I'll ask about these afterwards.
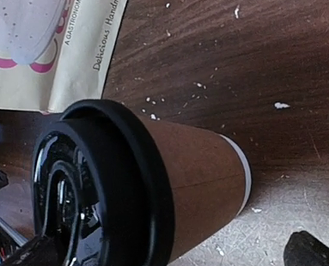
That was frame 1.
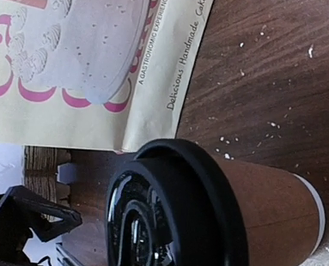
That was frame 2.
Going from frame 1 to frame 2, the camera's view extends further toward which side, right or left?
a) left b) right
a)
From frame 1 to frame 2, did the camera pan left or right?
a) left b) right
a)
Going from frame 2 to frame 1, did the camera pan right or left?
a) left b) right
b)
